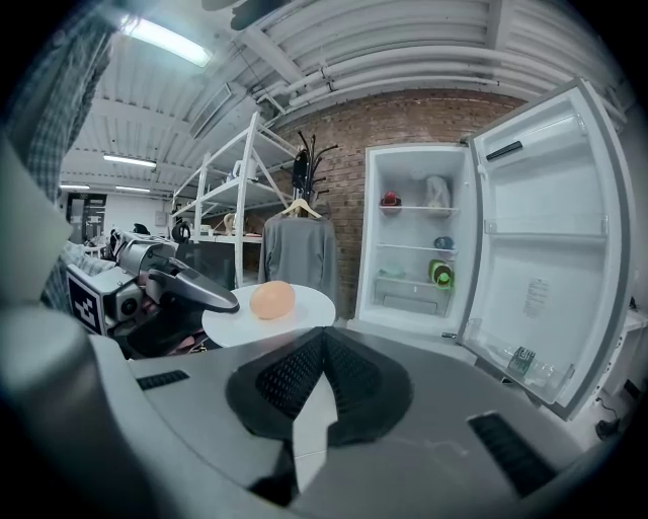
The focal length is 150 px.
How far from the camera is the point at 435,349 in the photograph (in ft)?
1.57

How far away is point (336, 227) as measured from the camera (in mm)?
1352

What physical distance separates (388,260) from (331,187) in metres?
0.84

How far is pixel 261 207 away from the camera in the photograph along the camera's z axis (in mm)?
1862

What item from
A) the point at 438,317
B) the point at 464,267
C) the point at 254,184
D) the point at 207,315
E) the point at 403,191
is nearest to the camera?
the point at 207,315

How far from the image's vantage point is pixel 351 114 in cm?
119.3

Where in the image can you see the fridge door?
(547, 244)

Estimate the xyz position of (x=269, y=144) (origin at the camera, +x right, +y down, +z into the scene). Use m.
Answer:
(-0.496, -1.010, 1.167)

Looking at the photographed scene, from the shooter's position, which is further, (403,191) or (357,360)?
(403,191)

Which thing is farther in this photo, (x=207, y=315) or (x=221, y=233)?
(x=221, y=233)

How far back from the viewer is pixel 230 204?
158.9 cm

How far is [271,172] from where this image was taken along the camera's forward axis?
1.70 metres

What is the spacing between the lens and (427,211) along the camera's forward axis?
2.573 ft

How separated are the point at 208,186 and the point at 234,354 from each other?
8.149 ft

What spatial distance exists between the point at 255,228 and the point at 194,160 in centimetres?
233.7

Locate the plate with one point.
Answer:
(305,317)

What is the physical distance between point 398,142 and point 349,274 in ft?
3.92

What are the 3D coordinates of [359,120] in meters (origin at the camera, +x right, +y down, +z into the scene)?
(0.334, -1.296, 1.163)

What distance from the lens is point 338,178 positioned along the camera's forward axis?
1317mm
